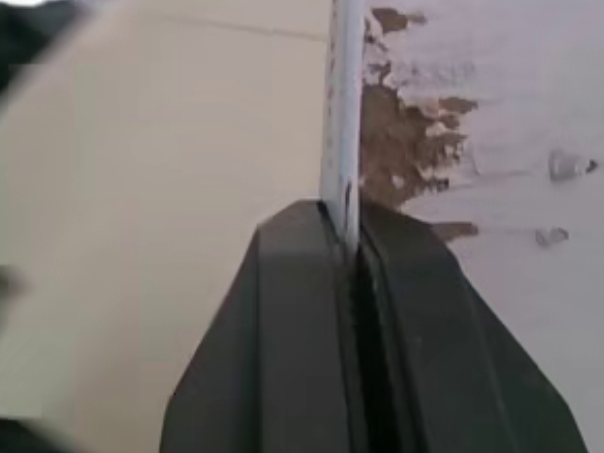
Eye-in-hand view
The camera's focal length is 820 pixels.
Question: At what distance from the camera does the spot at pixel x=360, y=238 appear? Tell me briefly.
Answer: I'd say 0.082 m.

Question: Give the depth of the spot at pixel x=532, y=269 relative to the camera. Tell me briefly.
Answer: The camera is 0.121 m from the spot at pixel x=532, y=269.

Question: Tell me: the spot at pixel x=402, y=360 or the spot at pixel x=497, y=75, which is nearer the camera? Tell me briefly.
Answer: Going with the spot at pixel x=402, y=360.

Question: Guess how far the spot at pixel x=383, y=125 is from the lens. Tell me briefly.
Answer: Its depth is about 0.115 m.

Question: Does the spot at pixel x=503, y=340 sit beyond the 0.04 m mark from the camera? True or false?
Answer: true

